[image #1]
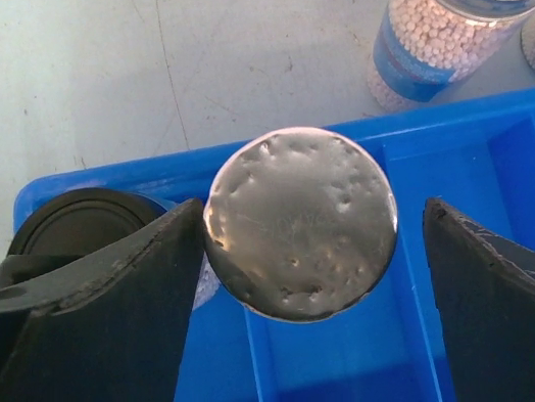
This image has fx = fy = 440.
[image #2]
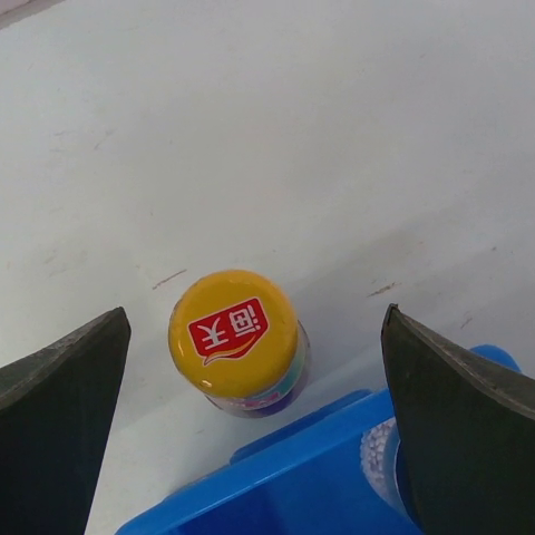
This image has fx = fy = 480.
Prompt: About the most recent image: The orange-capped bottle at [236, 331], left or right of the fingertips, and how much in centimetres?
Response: left: 0.4 centimetres

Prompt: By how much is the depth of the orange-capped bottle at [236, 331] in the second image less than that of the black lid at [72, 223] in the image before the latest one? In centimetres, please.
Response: 4.2 centimetres

